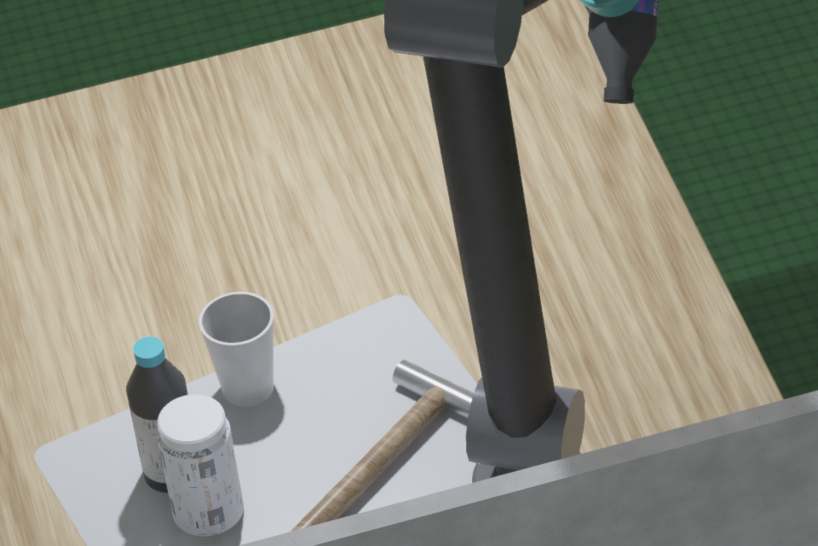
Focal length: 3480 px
Q: From where the camera stands, is the spot at pixel 500,142 or the bottle at 623,47 closer?
A: the spot at pixel 500,142
Q: Work out how far the jar at 199,465 is from the camera's viewpoint.
A: roughly 3.37 m
Q: Find the distance between the hammer at 394,439 and the camera.
A: roughly 3.48 m
Q: Please report the distance between the lens and the cup at 240,345.
A: roughly 3.49 m
Q: What is the true 3D distance from the jar at 199,465 to the spot at pixel 527,169?
A: roughly 0.61 m
Q: What's the z-distance of the spot at pixel 527,169 from the camera?
A: roughly 3.79 m
Q: Which of the spot at pixel 197,434 and the spot at pixel 365,125 is at the greater distance from the camera?
A: the spot at pixel 365,125
